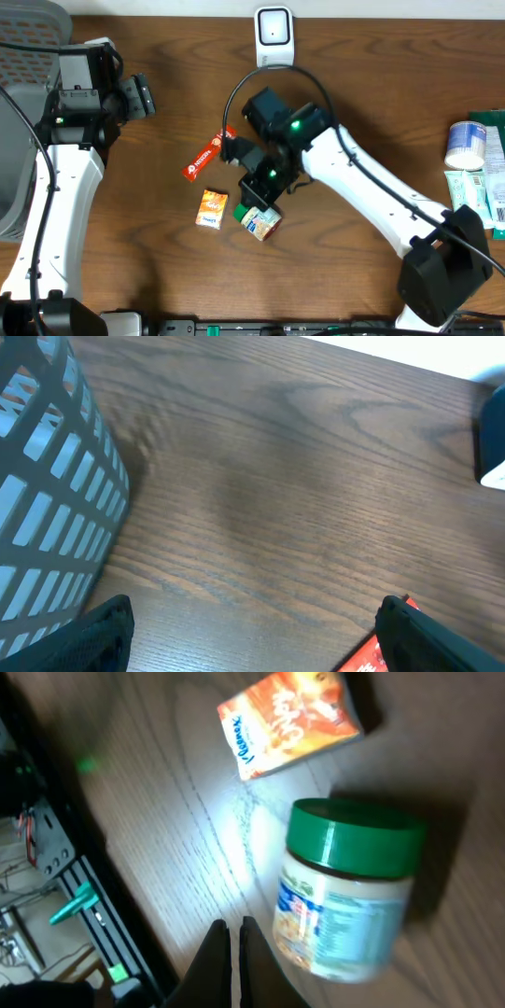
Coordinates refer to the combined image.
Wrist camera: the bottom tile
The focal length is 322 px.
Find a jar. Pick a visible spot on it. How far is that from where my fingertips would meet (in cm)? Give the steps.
Where the fingertips would meet: pixel (228, 946), depth ≈ 9.5 cm
Jar: pixel (345, 898), depth ≈ 14.7 cm
Ahead = object depth − fingertip depth = 14.7 − 9.5 = 5.2 cm
Right of the fingertips ≈ 5.4 cm
Down from the fingertips ≈ -0.3 cm
Total distance = √(ahead² + right² + down²) = √(5.2² + 5.4² + (-0.3)²) = 7.5 cm
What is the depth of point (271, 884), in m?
0.239
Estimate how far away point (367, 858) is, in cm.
14.4
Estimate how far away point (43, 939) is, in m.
1.859
